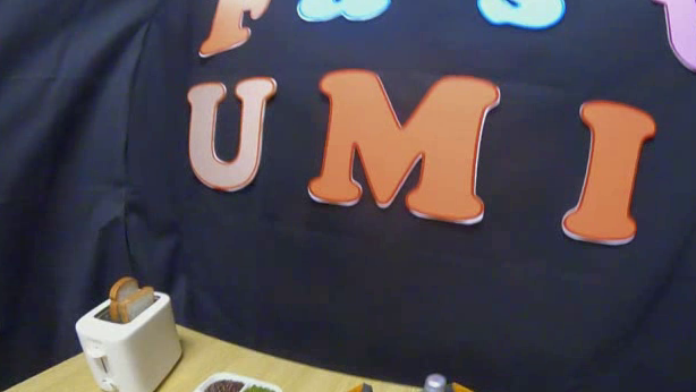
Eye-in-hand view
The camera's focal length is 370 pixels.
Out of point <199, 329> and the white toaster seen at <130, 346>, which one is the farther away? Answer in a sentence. Comparing how far point <199, 329> and the white toaster seen at <130, 346> are from the camera, the farther is point <199, 329>.
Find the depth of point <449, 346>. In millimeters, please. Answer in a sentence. The depth of point <449, 346> is 687 millimeters.
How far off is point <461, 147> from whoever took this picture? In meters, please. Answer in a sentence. Relative to the camera, point <461, 147> sits at a depth of 0.627 meters.
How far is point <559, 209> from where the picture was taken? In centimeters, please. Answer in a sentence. The camera is separated from point <559, 209> by 57.3 centimeters.
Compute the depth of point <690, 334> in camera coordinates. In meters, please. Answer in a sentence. The z-distance from the camera to point <690, 334> is 0.464 meters.
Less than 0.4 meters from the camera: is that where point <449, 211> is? no
